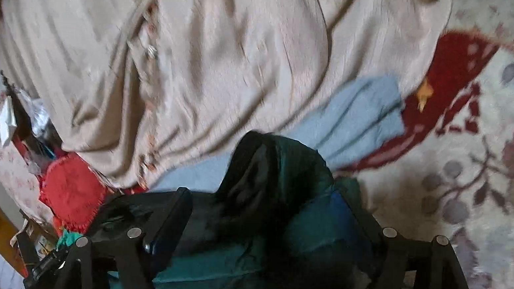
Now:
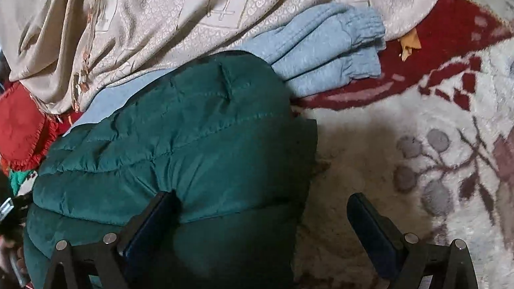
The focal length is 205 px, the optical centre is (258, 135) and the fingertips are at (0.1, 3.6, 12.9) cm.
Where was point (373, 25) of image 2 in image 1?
[392, 92]
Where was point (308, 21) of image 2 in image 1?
[343, 101]
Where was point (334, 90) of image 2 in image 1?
[372, 153]
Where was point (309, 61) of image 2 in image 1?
[352, 134]
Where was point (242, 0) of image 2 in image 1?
[288, 89]
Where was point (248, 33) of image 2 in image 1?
[298, 117]
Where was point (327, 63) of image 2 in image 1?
[364, 133]
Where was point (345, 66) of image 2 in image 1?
[377, 132]
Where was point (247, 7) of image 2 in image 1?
[293, 95]
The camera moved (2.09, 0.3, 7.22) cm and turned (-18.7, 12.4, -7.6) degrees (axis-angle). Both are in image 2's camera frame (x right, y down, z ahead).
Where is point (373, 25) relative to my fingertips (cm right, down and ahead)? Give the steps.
In image 1: (392, 92)
Lens distortion: too large to triangulate
Depth by eye ≈ 17.7 cm
Right of the camera ≈ 12.8 cm
Down from the camera ≈ -12.2 cm
From the fingertips = (right, down, depth) - fingertips = (12.8, -12.2, 17.7) - (0.1, 3.6, 12.9) = (12.7, -15.8, 4.8) cm
Would the fingertips close on that exact spot? no
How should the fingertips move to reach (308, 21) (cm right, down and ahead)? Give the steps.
In image 1: (343, 101)
Lens distortion: too large to triangulate
Depth by eye ≈ 22.1 cm
Right of the camera ≈ 6.2 cm
Down from the camera ≈ -14.1 cm
From the fingertips = (right, down, depth) - fingertips = (6.2, -14.1, 22.1) - (0.1, 3.6, 12.9) = (6.1, -17.7, 9.2) cm
Would the fingertips close on that exact spot? no
